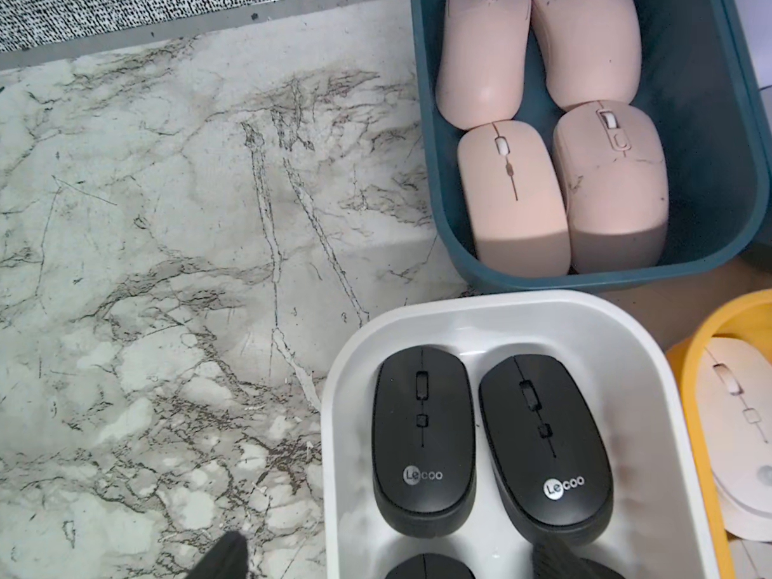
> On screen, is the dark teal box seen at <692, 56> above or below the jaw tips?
In the image, the dark teal box seen at <692, 56> is above the jaw tips.
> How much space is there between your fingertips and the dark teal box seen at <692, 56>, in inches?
Around 11.3 inches, I'd say.
